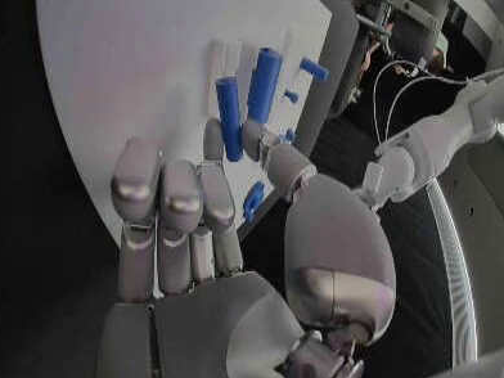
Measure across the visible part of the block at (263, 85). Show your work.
Physical size: about 2.5 cm
Endpoints: (251, 82), (276, 89)
Apparent size = sqrt((276 - 251)^2 + (89 - 82)^2) = 26 px
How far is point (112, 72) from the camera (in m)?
0.078
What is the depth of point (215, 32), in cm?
11.9
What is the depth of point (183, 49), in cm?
10.7
